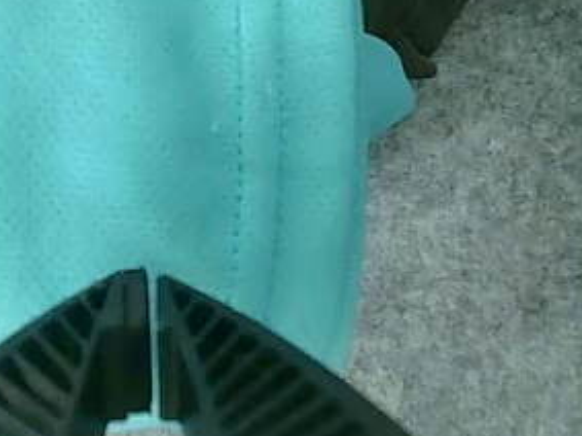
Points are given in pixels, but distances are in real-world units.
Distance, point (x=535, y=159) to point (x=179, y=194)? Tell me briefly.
Close to 15.4cm.
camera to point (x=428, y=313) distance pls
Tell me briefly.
Approximately 26.8cm.
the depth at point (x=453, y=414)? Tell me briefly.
Looks like 27.2cm.
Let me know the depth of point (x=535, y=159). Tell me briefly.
About 26.0cm.
